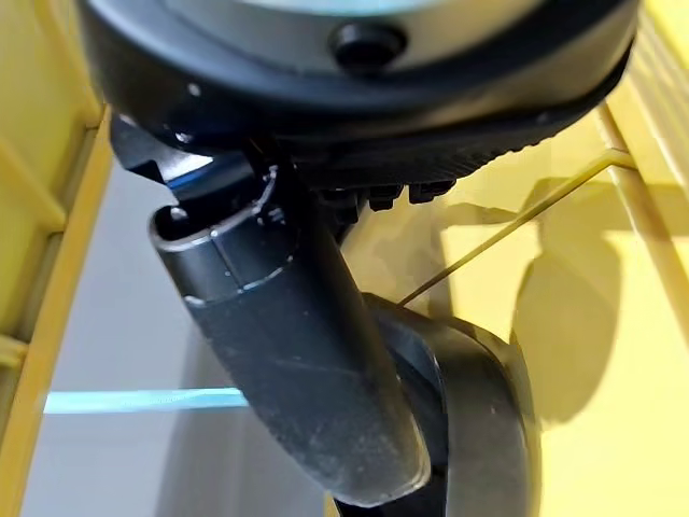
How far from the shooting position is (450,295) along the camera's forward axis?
0.891 feet

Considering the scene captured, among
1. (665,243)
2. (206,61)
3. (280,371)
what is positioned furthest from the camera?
(665,243)

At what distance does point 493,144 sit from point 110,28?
0.07 meters

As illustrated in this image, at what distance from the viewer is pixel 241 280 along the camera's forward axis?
6.5 cm

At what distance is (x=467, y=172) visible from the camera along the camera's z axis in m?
0.08

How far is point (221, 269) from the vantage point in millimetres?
64

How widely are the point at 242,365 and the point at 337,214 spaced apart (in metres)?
0.07

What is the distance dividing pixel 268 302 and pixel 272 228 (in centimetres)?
1.6

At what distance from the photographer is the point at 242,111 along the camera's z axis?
0.05m

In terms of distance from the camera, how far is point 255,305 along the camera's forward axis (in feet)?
0.22

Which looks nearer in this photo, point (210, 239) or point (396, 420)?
point (210, 239)

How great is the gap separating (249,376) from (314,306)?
24 mm

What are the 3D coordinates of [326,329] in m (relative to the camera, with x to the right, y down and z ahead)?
(-0.004, 0.013, 0.069)

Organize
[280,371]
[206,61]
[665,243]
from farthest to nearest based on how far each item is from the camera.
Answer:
[665,243]
[280,371]
[206,61]

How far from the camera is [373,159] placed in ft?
0.22

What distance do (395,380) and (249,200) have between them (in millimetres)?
57

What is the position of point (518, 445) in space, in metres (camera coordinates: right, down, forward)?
(0.090, 0.090, 0.167)

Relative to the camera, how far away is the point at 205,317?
6.9 cm

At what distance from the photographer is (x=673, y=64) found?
14.0cm

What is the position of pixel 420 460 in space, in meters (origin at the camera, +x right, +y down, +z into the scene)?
(0.022, 0.054, 0.092)

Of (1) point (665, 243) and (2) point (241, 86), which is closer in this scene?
(2) point (241, 86)

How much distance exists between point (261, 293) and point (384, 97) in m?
0.04

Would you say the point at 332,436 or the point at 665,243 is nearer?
the point at 332,436
